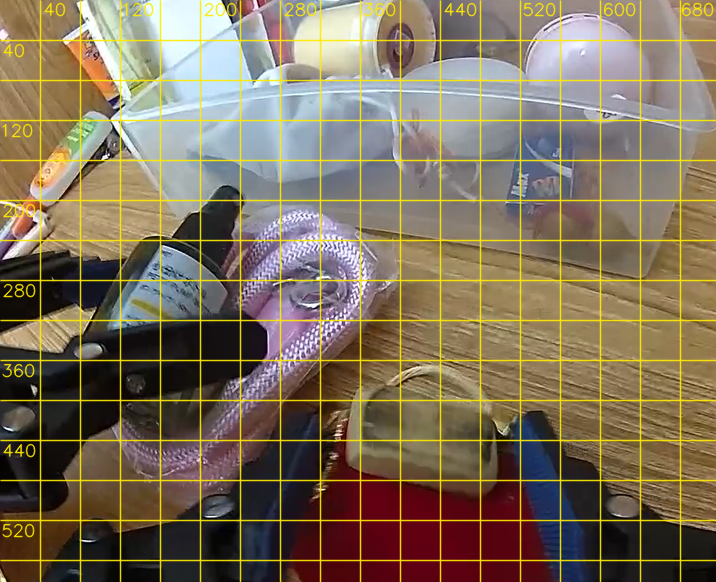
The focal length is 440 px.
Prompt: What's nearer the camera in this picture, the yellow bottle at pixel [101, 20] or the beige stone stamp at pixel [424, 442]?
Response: beige stone stamp

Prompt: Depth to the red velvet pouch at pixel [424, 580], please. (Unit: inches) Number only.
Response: 3.9

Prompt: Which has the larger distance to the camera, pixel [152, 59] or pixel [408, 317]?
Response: pixel [152, 59]

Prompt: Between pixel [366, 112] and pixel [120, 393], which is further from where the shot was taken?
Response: pixel [366, 112]

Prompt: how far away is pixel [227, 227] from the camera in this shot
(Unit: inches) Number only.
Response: 6.4

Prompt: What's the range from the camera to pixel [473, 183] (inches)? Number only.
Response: 5.6

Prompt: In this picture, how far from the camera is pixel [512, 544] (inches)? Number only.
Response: 3.8

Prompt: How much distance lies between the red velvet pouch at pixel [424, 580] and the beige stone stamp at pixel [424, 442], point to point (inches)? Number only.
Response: 1.6

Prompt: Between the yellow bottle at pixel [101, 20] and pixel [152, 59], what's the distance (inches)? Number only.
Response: 2.9

